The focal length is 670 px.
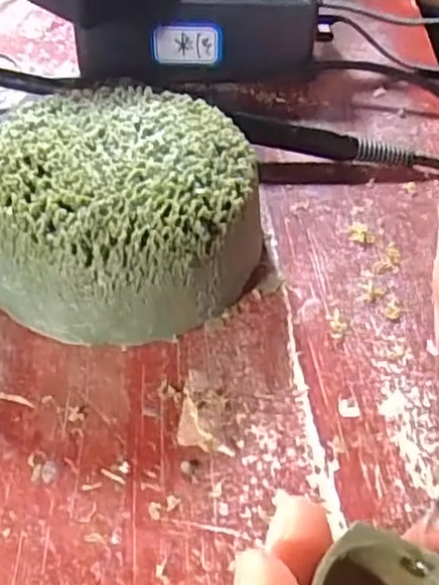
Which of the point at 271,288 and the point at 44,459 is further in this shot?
the point at 271,288

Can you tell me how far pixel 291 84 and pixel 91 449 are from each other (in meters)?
0.24

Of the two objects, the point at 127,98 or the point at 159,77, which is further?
the point at 159,77

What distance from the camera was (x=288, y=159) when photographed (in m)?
0.32

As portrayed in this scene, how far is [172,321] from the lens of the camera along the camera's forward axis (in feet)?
0.77

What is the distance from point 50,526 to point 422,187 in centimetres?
21.3

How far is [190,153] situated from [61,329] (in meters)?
0.08

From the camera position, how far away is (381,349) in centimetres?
23.9

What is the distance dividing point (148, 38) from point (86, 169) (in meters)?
0.15

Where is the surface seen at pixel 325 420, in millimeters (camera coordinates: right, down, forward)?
(34, 41, 218)

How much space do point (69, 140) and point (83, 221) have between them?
0.04 m

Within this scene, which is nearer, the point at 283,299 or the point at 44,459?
the point at 44,459

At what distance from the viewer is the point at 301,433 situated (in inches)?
8.42

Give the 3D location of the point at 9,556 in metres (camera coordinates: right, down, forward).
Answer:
(-0.057, 0.071, 0.186)

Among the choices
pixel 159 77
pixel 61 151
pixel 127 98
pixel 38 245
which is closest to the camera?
pixel 38 245

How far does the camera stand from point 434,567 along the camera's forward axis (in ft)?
0.39

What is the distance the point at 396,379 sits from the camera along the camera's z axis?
23.0 centimetres

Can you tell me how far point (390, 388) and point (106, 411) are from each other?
0.09 m

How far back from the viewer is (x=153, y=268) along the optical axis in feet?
0.71

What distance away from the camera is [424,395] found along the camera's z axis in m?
0.23

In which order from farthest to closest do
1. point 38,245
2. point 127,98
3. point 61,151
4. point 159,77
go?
point 159,77, point 127,98, point 61,151, point 38,245

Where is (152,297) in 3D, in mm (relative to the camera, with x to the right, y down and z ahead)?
(-22, 1, 224)

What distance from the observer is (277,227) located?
285mm
